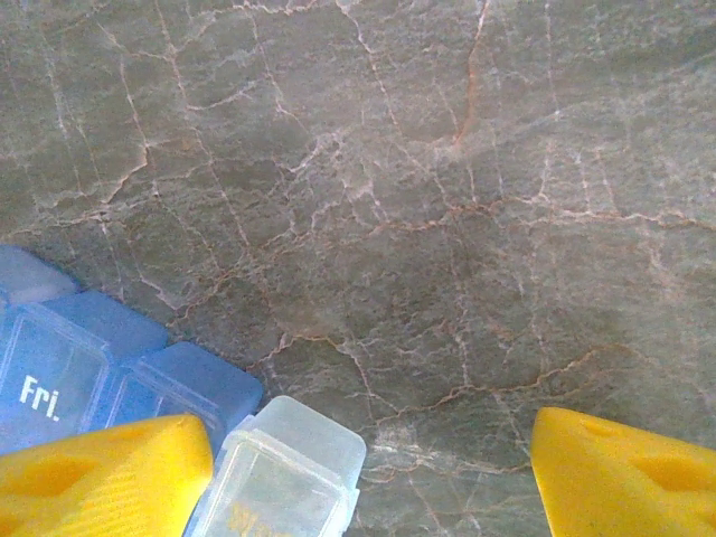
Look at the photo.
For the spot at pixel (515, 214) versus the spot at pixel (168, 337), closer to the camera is the spot at pixel (515, 214).
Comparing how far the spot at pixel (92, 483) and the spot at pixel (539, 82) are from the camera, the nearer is the spot at pixel (92, 483).
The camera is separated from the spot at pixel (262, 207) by 0.10 meters.
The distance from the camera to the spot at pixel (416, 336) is 0.10 meters.
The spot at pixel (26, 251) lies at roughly 0.12 meters from the camera.
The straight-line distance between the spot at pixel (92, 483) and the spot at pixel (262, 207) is 0.06 meters.
